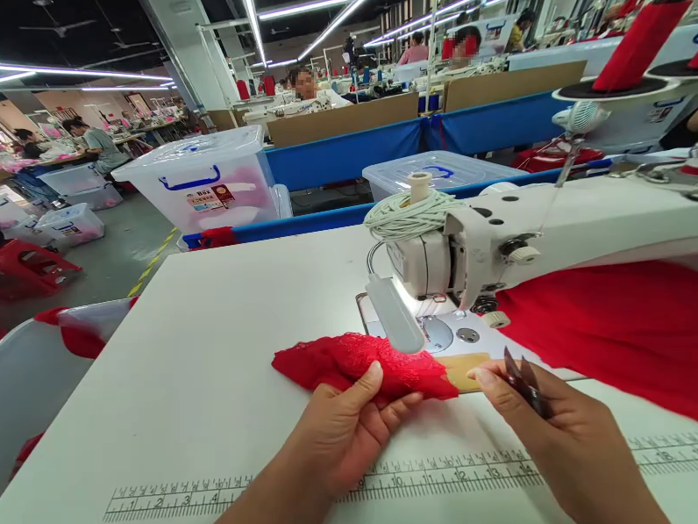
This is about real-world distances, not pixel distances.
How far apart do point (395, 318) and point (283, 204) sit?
3.028 ft

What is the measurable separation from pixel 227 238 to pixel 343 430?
597mm

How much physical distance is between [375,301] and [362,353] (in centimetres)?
8.2

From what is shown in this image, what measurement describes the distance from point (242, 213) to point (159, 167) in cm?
28.2

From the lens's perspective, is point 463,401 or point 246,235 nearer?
point 463,401

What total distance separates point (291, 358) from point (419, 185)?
0.277 metres

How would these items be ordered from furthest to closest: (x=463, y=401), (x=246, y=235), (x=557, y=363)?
(x=246, y=235)
(x=557, y=363)
(x=463, y=401)

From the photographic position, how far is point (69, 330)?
710 millimetres

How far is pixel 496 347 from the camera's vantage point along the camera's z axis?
34.4cm

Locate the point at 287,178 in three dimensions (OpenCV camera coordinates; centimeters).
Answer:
(-38.6, -69.3, 167.5)

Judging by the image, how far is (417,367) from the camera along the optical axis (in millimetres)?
257

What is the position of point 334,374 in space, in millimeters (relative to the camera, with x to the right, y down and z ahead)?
(-15, 142, 276)

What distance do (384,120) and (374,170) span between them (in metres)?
0.467

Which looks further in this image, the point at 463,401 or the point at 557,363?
the point at 557,363

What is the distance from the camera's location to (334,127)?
1.381 m

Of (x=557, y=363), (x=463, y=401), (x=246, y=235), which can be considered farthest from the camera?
(x=246, y=235)

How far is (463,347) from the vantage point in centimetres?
34.8

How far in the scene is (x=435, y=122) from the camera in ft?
5.171

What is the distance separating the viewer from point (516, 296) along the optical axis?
35.2cm

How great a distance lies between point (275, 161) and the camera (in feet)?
4.769

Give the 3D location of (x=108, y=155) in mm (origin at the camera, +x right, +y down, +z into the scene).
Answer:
(-3235, -1914, 3316)

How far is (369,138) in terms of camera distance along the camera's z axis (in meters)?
1.511
